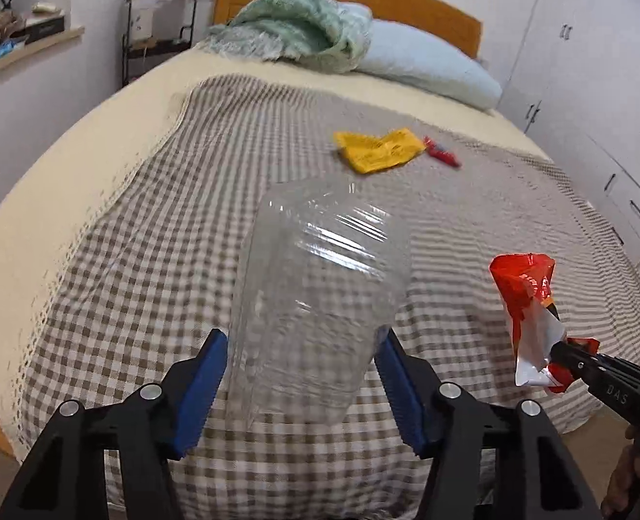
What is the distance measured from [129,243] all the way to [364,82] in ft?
3.297

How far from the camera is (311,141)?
1.440 feet

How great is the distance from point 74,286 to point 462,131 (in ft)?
3.314

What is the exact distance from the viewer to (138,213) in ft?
0.847

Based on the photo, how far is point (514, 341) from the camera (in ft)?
0.688

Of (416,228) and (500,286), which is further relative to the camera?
(416,228)

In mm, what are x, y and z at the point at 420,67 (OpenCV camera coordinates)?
(452, -832, 1048)

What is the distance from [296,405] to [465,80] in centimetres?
150.8

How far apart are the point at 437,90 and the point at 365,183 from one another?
1114mm

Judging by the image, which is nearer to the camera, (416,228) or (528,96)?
(416,228)

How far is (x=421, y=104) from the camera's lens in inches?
35.92

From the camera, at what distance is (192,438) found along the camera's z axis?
65 mm

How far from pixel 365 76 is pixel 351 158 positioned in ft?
2.935

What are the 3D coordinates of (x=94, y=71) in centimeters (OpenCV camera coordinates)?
(-114.4, -98.5, 96.7)

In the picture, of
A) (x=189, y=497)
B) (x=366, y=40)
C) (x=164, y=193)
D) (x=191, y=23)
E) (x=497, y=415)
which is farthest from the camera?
(x=191, y=23)

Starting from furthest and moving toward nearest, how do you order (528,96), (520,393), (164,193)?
(528,96)
(164,193)
(520,393)

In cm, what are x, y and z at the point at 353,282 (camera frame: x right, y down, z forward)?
(1.2, 0.8, 10.6)

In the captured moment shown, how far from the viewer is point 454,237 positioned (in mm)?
362

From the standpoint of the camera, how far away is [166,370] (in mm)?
170

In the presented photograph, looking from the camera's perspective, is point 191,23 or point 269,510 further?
point 191,23

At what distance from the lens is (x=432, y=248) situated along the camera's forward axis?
0.329 meters

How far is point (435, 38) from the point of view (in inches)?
44.38

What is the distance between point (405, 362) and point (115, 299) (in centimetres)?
21.2
